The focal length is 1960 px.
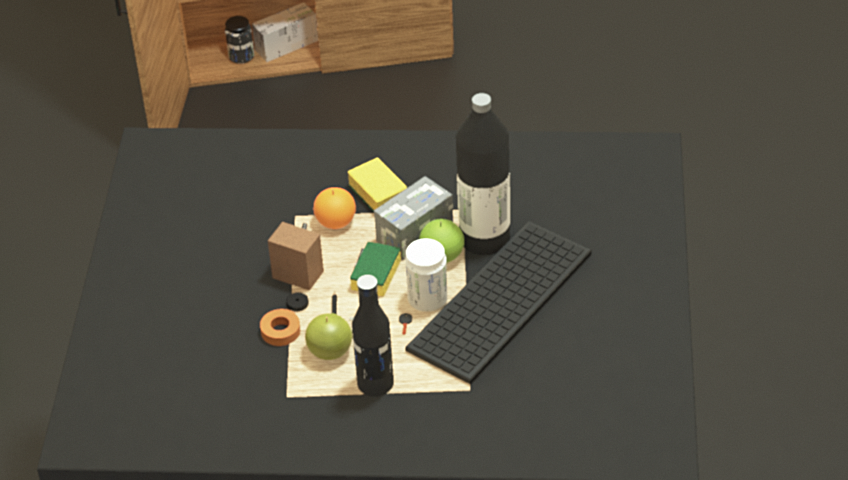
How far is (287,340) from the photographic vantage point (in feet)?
10.570

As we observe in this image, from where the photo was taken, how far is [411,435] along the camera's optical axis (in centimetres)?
308.0

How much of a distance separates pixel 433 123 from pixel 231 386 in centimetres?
197.4

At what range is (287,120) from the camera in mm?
5070

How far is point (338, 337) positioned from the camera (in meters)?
3.155

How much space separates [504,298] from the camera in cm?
326.1

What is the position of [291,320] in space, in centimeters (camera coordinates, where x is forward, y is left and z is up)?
(324.1, 21.9, -13.3)

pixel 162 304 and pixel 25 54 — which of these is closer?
pixel 162 304

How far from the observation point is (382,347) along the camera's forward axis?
306.7 centimetres

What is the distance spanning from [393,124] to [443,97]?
0.538 ft

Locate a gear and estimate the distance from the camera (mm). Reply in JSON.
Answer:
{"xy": [297, 302], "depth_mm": 3282}

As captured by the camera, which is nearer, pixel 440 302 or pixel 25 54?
pixel 440 302

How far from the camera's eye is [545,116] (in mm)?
5041

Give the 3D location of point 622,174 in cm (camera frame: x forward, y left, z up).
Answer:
(349.2, -35.3, 11.6)

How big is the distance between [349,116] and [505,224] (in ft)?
5.883

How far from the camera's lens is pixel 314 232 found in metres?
3.286

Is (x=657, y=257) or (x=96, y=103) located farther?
(x=96, y=103)

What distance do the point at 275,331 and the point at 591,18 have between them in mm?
2336
